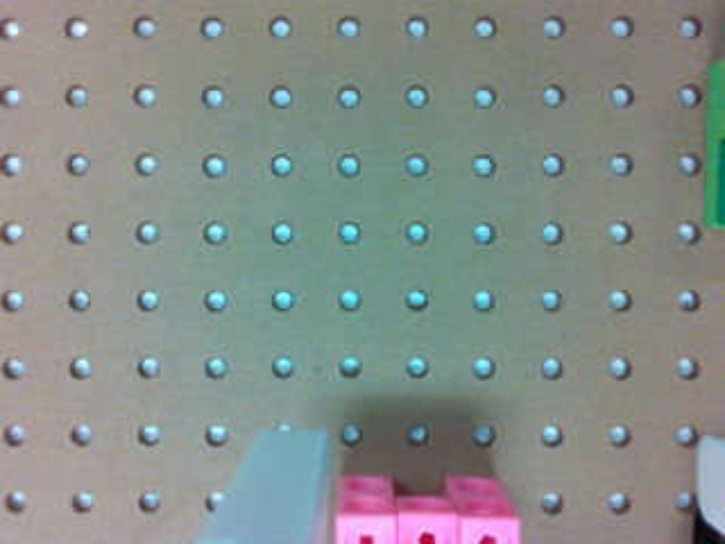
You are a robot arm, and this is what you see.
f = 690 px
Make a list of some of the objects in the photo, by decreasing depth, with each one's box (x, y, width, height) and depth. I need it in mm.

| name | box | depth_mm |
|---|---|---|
| pink plastic block | [335, 476, 61, 68] | 234 |
| pink plastic block | [446, 476, 75, 68] | 229 |
| pink plastic block | [396, 496, 64, 48] | 223 |

